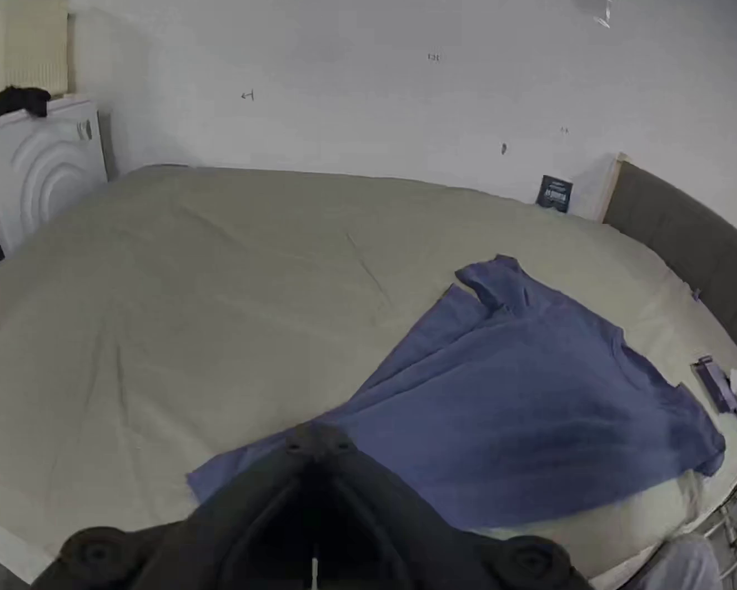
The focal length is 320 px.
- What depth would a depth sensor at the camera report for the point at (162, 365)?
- About 29.6 cm.
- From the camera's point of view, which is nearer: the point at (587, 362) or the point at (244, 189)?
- the point at (587, 362)
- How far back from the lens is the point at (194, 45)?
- 77.3 cm from the camera.
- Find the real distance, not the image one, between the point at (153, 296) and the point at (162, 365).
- Straight line: 13.9 cm.
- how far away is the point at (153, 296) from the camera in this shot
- It's 38.1 cm away.
